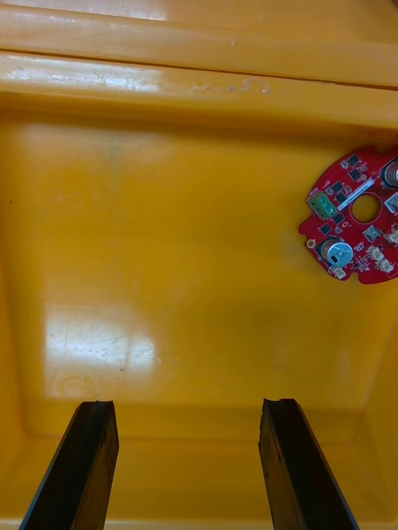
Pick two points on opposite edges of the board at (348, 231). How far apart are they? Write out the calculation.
Real size ~ 8.2 cm
Edges: (348, 155), (348, 277)
Size in the image = 277 - 155 = 122 px
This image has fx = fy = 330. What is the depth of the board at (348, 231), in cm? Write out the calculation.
Distance from the camera = focal length * real size / size in the image = 330 * 8.2 / 122 = 22.2 cm
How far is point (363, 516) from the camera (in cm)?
25.3
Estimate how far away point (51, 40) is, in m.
0.13
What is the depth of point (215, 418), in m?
0.29
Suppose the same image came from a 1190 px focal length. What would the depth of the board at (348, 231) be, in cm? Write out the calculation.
Distance from the camera = focal length * real size / size in the image = 1190 * 8.2 / 122 = 80.0 cm
